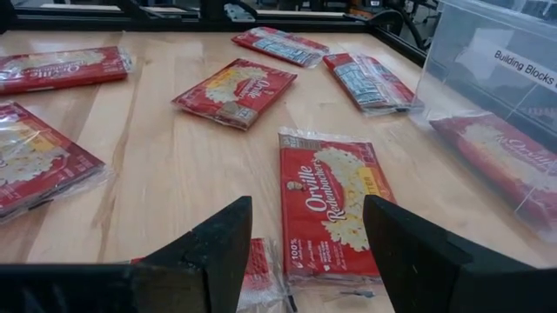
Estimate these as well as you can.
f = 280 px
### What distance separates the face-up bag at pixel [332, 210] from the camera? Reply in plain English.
The range from the camera to the face-up bag at pixel [332, 210] is 22.7 cm.

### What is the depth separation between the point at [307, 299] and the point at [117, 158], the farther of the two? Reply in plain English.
Subtracting the depth of the point at [307, 299] from that of the point at [117, 158] gives 8.5 cm.

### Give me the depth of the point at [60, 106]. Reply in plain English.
The camera is separated from the point at [60, 106] by 32.5 cm.

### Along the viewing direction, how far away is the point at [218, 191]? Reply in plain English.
The point at [218, 191] lies at roughly 24.8 cm from the camera.

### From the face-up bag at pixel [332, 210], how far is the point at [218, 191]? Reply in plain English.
The distance from the face-up bag at pixel [332, 210] to the point at [218, 191] is 10.0 cm.

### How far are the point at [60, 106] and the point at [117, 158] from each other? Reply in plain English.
The point at [60, 106] and the point at [117, 158] sit about 13.0 cm from each other.

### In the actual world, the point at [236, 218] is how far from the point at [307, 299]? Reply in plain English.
Taking depth into account, the point at [236, 218] and the point at [307, 299] are 12.8 cm apart.

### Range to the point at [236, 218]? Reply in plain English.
The estimated depth of the point at [236, 218] from the camera is 8.3 cm.

